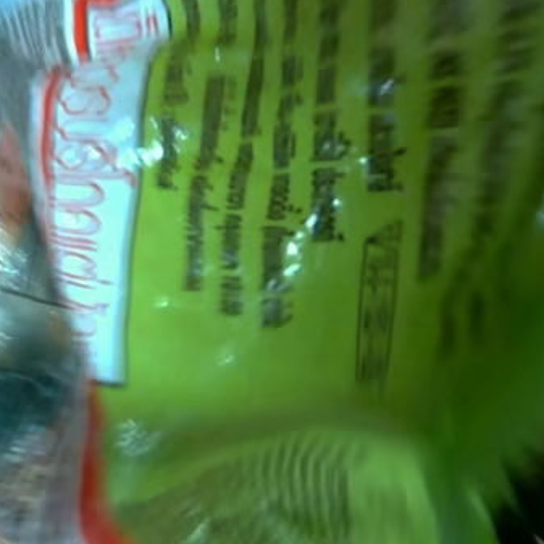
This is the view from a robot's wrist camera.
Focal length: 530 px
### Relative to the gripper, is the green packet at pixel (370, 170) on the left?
nope

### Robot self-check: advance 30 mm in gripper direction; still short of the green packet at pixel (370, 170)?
nope

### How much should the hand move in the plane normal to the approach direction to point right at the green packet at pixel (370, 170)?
29 mm right, 47 mm up

